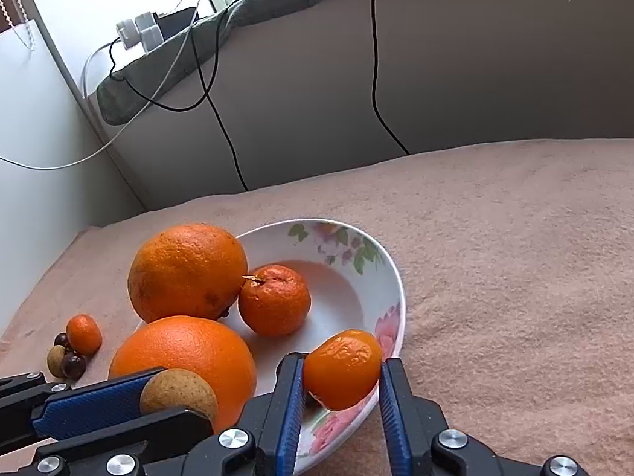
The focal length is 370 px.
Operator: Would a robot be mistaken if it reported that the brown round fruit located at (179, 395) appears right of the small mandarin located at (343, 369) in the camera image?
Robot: yes
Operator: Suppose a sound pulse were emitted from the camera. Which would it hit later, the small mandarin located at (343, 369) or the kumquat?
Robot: the kumquat
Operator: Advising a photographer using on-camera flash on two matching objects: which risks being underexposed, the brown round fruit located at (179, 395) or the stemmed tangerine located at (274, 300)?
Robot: the stemmed tangerine
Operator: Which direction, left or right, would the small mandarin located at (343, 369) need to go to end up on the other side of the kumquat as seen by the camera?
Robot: left
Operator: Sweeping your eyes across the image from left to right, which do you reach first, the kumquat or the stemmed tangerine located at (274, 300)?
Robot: the kumquat
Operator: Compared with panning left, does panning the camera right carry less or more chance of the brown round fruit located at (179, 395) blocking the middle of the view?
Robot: less
